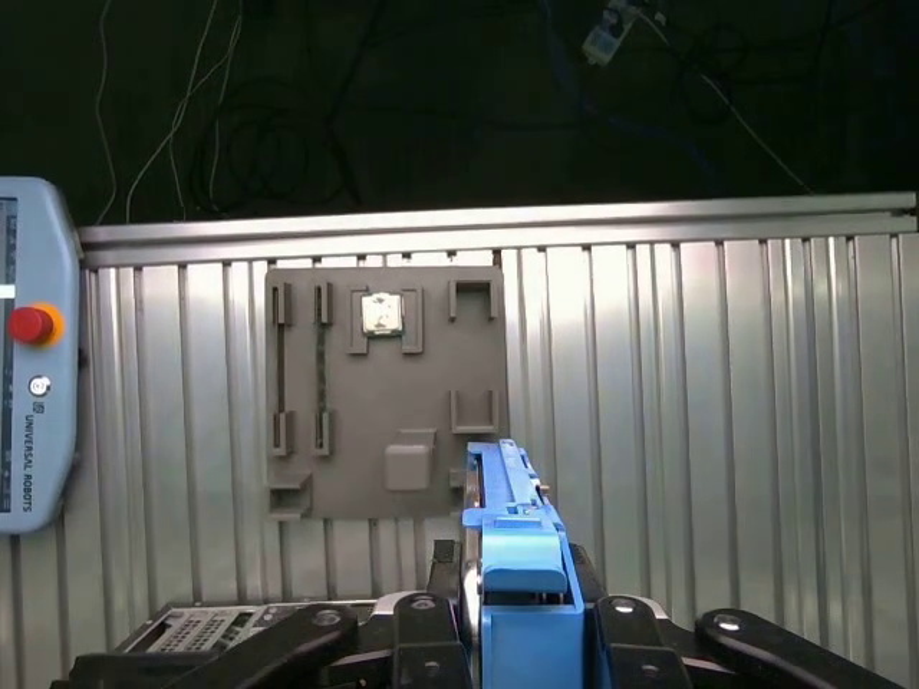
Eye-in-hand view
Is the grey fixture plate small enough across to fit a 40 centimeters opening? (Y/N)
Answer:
Y
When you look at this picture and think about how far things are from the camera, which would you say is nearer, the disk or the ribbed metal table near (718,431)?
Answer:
The disk is nearer the lens.
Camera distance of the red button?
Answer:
I'd estimate 44.4 centimeters.
